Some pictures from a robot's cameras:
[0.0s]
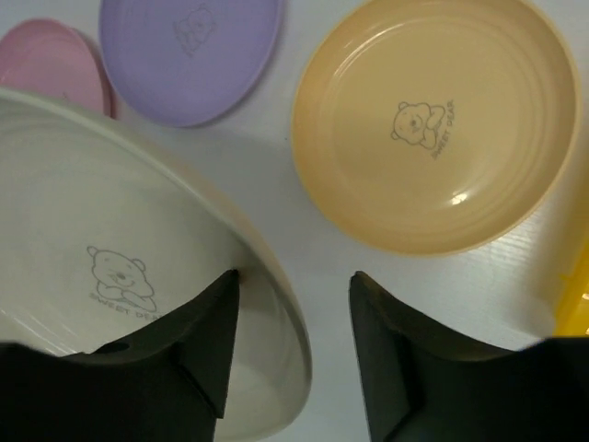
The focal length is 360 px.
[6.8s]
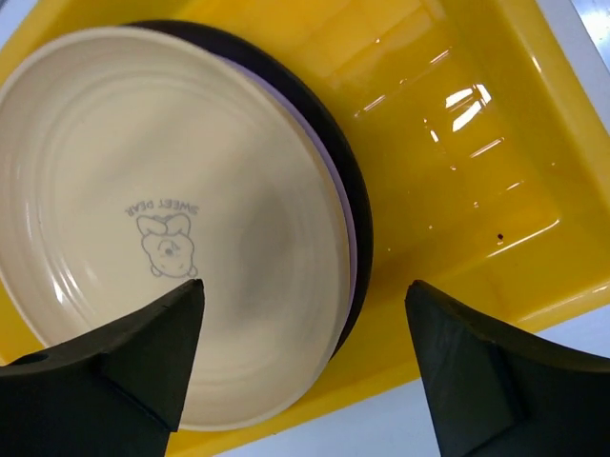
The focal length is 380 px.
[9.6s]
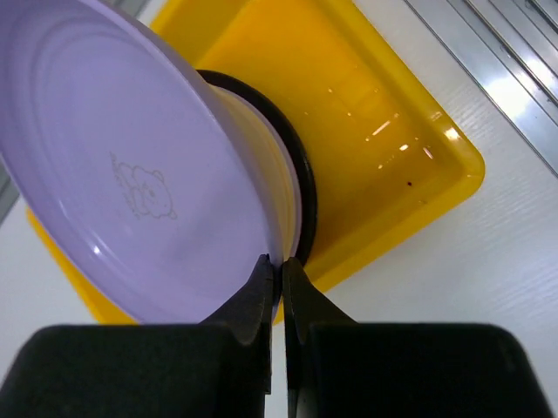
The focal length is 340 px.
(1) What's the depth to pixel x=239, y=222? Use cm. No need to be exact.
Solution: 16 cm
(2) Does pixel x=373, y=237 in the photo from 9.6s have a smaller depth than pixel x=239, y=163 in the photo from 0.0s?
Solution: yes
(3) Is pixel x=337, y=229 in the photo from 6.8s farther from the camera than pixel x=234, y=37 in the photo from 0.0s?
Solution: no
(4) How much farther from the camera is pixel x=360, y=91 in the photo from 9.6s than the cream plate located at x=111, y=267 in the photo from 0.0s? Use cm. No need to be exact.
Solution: 11 cm
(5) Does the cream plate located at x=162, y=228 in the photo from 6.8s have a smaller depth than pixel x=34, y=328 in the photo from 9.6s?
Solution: yes
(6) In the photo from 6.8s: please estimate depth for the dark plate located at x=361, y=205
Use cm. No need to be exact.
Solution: 18 cm
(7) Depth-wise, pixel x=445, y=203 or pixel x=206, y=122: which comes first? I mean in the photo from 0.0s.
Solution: pixel x=445, y=203
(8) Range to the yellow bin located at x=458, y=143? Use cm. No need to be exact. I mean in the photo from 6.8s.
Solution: 20 cm
